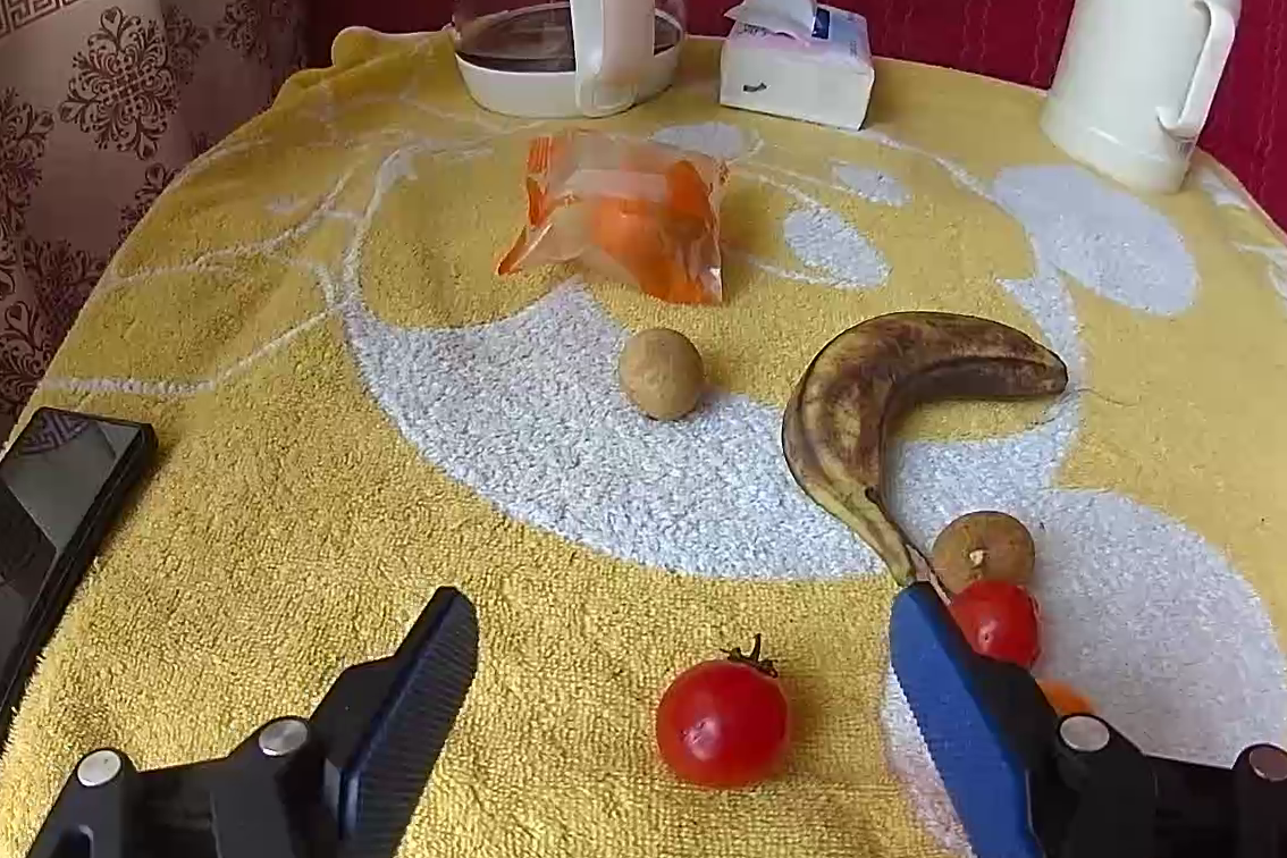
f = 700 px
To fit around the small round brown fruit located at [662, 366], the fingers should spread 2.6 cm.
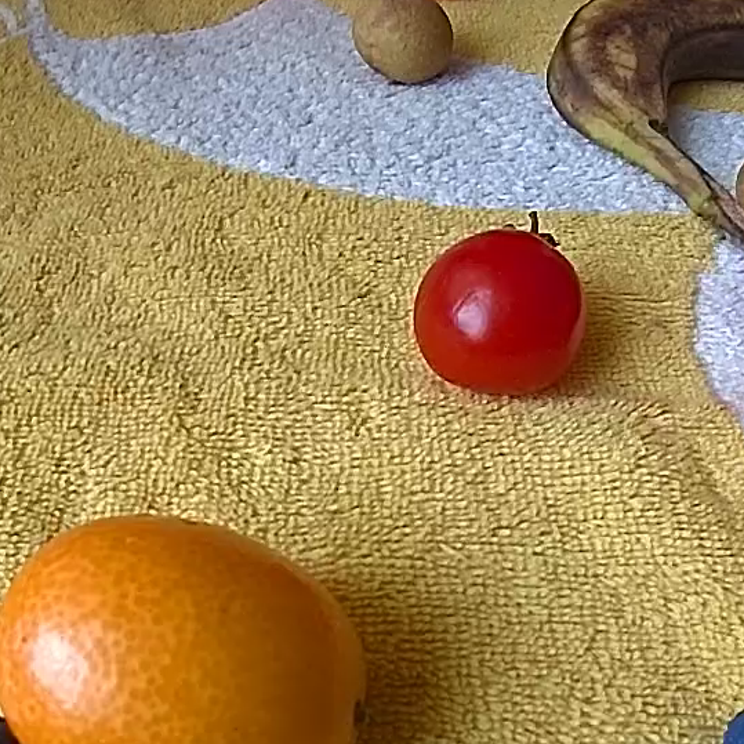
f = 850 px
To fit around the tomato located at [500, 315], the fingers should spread 2.8 cm.
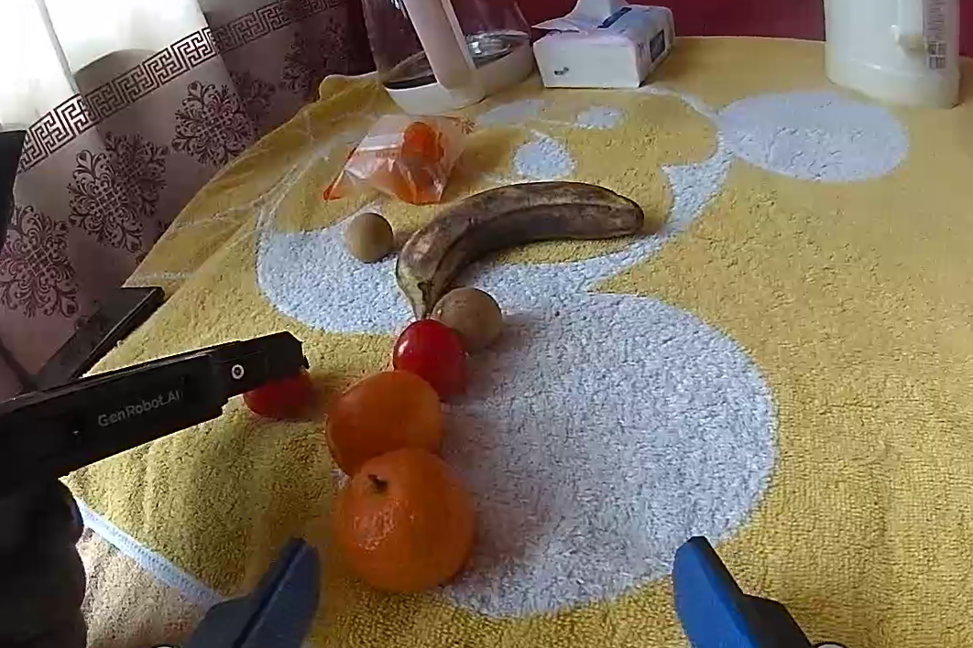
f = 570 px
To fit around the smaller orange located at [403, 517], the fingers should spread 3.8 cm.
